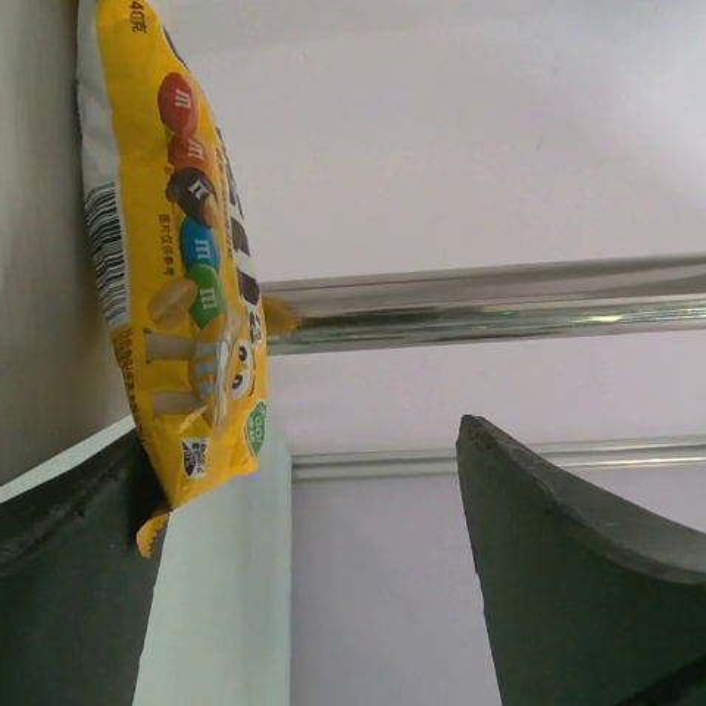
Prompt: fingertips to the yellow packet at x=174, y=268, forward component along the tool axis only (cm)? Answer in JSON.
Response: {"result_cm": 0.9}

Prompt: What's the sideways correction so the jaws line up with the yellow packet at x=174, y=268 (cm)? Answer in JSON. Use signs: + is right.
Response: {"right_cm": -2.7}

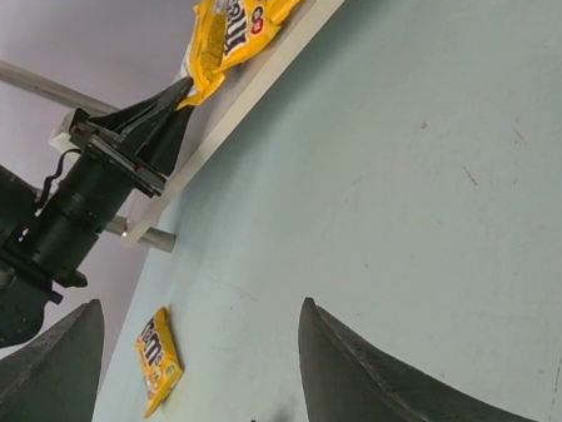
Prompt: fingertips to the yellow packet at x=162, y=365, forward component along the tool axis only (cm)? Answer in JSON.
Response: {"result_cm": 18.0}

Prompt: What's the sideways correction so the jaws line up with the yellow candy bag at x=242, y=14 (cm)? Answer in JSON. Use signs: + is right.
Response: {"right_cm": 3.0}

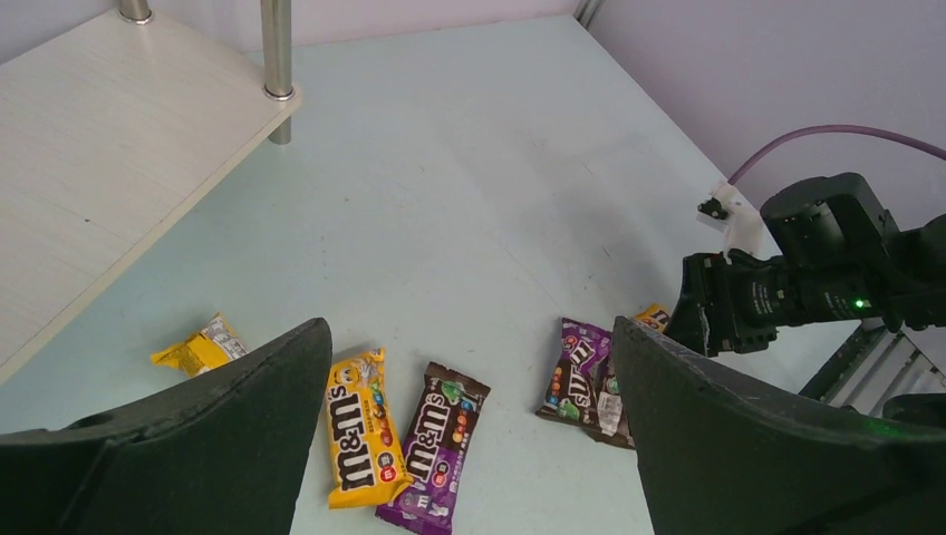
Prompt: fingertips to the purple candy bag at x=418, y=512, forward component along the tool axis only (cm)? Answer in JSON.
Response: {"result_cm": 1.1}

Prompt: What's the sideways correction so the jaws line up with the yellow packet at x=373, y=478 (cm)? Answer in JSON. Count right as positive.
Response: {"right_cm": -7.8}

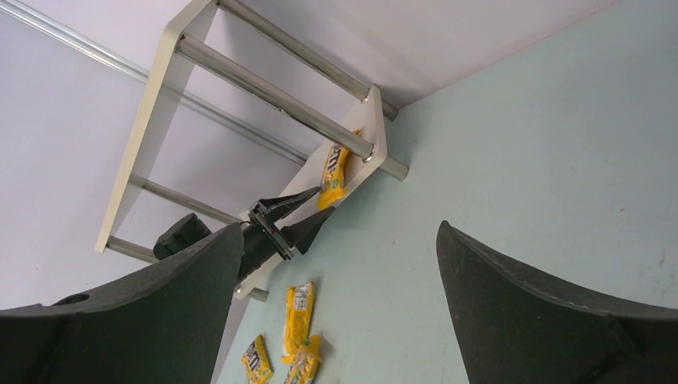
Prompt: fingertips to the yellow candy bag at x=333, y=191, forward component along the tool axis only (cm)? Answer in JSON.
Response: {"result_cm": 23.0}

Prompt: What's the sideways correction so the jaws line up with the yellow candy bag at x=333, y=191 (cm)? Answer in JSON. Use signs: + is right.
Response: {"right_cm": -1.0}

